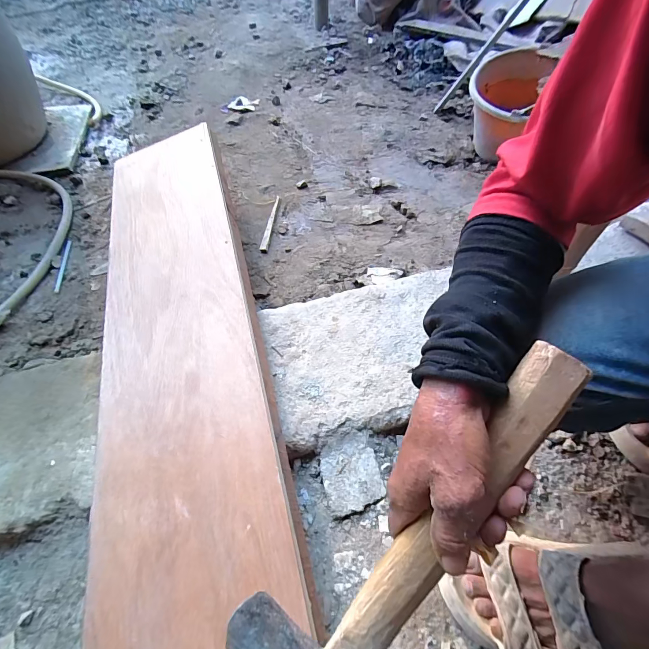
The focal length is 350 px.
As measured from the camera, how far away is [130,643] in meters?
0.350

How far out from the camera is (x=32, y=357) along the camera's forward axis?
63.2 centimetres

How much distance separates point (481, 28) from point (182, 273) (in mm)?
1780

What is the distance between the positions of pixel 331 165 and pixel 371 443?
808 mm

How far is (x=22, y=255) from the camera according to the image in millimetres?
828

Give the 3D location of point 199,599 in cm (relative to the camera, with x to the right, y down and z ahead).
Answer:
(-12.6, 27.9, 35.0)

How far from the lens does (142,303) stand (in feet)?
1.935

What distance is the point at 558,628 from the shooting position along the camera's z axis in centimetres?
33.2

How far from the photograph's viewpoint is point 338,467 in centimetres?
46.9

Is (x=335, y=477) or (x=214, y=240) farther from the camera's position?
(x=214, y=240)

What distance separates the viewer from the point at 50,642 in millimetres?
412

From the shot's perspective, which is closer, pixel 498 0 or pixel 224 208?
pixel 224 208

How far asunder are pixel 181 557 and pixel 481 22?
83.98 inches

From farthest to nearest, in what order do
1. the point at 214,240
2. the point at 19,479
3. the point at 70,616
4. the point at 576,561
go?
the point at 214,240 → the point at 19,479 → the point at 70,616 → the point at 576,561

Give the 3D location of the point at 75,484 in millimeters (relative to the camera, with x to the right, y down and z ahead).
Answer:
(-334, 214, 463)

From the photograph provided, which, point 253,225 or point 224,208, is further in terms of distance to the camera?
point 253,225

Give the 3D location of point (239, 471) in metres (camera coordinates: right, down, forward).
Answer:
(-0.100, 0.172, 0.405)

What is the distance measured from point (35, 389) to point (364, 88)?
1367 mm

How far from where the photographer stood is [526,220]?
11.09 inches

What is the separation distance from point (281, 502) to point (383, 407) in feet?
0.625

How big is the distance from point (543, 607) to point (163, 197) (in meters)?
0.871

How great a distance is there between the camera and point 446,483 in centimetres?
21.9

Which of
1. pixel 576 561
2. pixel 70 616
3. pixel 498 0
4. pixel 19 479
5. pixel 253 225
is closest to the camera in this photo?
pixel 576 561
